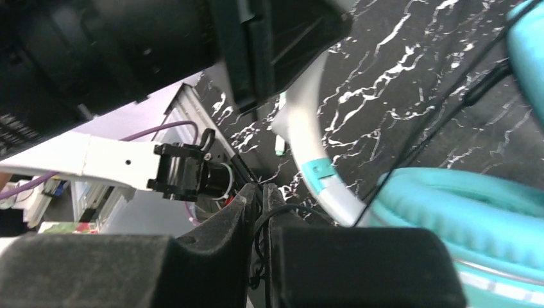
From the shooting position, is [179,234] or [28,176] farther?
[28,176]

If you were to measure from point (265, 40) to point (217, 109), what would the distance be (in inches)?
18.35

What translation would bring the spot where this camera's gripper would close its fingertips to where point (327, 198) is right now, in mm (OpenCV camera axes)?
(43, 9, 29)

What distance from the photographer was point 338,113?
38.7 cm

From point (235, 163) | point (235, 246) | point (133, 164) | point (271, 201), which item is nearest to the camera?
point (235, 246)

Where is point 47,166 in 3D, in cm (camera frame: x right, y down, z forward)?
(-25.6, 1.1, 31.4)

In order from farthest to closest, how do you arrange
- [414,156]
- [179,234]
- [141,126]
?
[141,126] → [179,234] → [414,156]

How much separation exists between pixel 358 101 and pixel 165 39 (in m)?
0.313

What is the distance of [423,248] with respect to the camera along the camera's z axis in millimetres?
32

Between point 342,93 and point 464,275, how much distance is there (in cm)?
31.7

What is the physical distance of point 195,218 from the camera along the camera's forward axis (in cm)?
53.6

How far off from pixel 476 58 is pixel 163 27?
32.9 cm

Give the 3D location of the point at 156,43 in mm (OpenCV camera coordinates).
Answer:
(-42, -41, 100)

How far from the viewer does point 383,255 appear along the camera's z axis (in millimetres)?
32

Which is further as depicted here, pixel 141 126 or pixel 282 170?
pixel 141 126

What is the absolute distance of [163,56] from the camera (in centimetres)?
10.5

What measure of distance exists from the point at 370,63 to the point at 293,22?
10.43 inches

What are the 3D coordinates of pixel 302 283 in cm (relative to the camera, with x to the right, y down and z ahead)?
(0.3, 1.4, 3.0)

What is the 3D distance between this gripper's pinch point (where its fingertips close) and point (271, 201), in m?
0.037

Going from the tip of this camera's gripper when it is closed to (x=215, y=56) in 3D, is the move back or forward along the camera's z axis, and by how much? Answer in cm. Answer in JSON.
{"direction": "back", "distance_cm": 3.2}

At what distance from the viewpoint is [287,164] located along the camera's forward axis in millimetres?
425

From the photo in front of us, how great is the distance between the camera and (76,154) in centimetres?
32.8

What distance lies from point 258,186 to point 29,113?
1.207 feet

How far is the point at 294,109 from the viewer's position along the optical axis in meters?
0.190

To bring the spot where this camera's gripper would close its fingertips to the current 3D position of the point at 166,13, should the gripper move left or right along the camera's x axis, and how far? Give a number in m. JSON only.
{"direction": "left", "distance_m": 0.029}

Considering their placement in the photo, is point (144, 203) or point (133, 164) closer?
point (133, 164)

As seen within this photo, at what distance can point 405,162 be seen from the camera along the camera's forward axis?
314 millimetres
